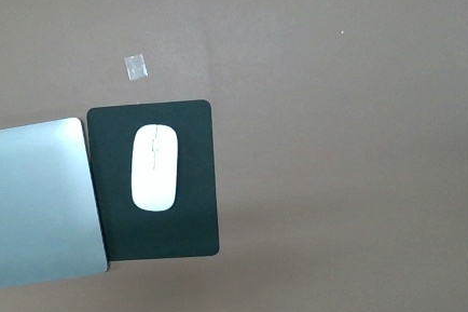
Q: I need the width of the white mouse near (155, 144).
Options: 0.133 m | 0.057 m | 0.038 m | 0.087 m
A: 0.057 m
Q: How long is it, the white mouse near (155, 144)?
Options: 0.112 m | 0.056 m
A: 0.112 m
